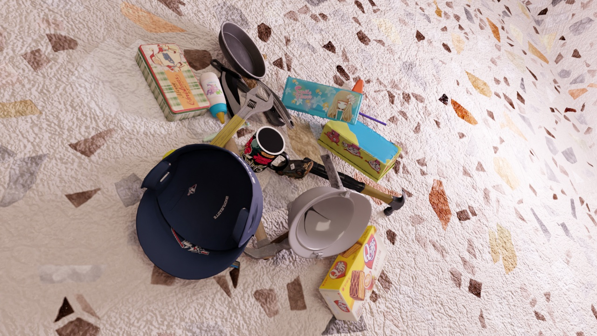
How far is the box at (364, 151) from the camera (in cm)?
126.4
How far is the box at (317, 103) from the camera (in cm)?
127.6
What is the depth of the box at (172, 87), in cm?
107.6
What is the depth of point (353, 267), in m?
1.043
